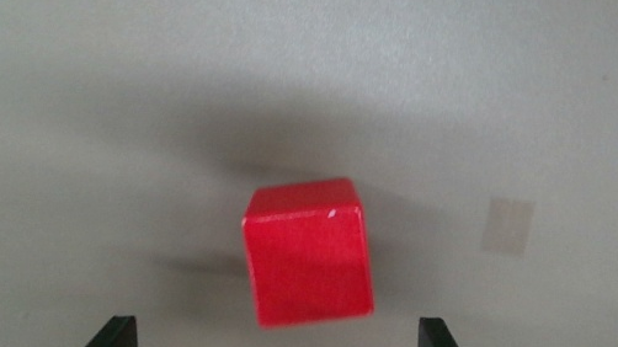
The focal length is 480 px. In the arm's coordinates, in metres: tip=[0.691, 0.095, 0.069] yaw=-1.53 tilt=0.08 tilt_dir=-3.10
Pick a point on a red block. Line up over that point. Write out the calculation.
Red block: at (307, 247)
Spot straight below the gripper: (284, 281)
Error right in the picture ≈ 0.010 m
Error up in the picture ≈ 0.015 m
Picture right, in the arm's axes = (cos(yaw), sin(yaw)) = (cos(-1.53), sin(-1.53)) = (0.041, -0.999)
Picture up, in the arm's axes = (-sin(yaw), cos(yaw)) = (0.999, 0.041)
Move = error right × picture right + error up × picture up = 0.010 × (0.041, -0.999) + 0.015 × (0.999, 0.041) = (0.015, -0.009) m
Goal = tip + move = (0.691, 0.095) + (0.015, -0.009) = (0.706, 0.086) m
Length of the move = √(0.015² + (-0.009)²) = 0.017 m
Lined up before the move (within 0.02 m)? 0.017 < 0.02, so yes
